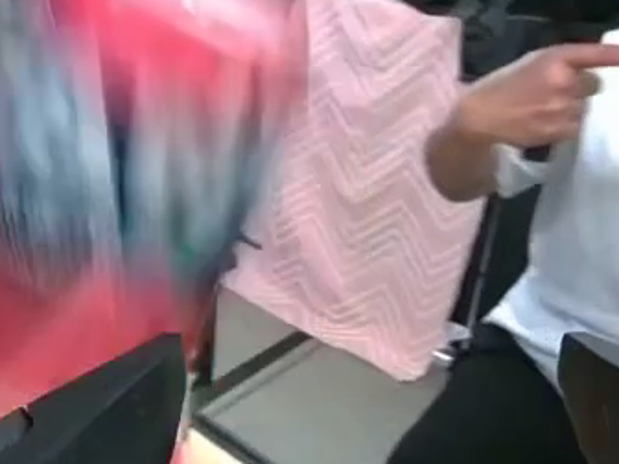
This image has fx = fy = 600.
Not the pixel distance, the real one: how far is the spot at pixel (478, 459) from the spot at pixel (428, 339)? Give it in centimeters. 164.2 centimeters.
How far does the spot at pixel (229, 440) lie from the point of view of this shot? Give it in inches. 22.8 inches.
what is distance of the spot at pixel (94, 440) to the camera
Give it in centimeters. 7.2 centimeters.
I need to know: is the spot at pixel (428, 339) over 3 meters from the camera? No.
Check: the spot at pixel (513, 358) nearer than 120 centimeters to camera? Yes.
